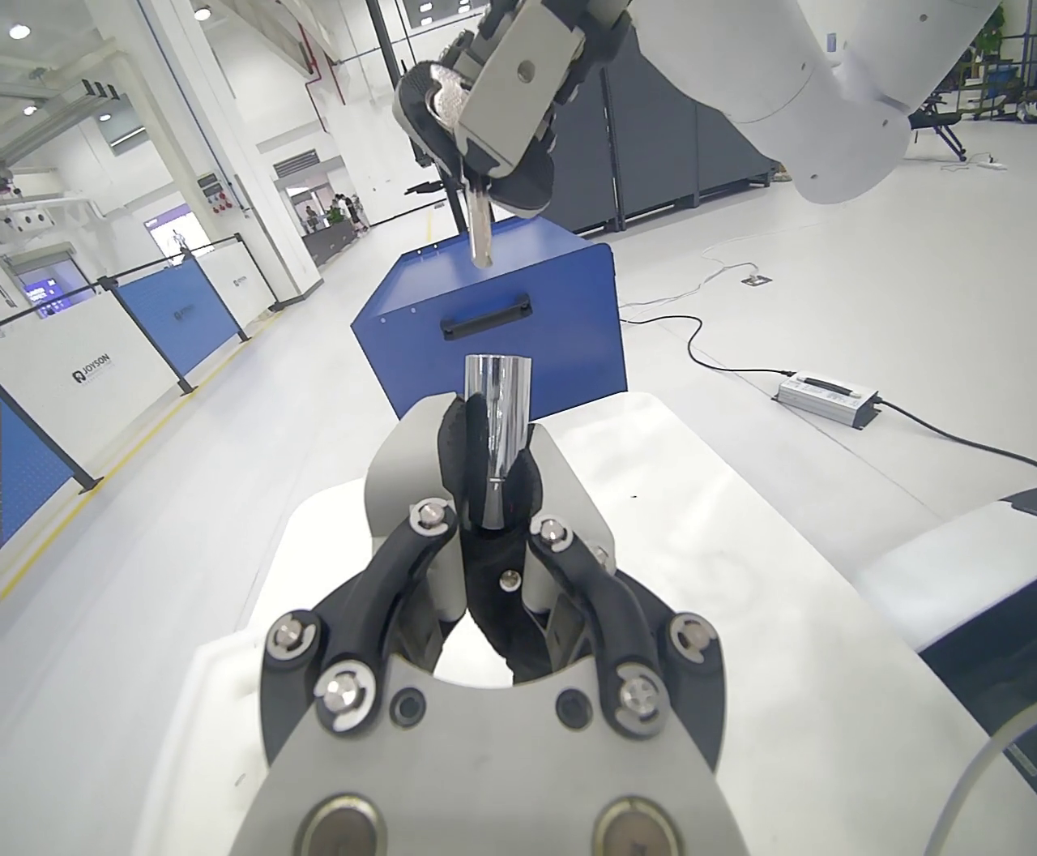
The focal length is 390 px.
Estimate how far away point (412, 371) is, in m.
0.63
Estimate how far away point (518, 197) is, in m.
0.13
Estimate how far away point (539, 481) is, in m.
0.10
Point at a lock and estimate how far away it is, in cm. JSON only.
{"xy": [495, 397], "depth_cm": 11.6}
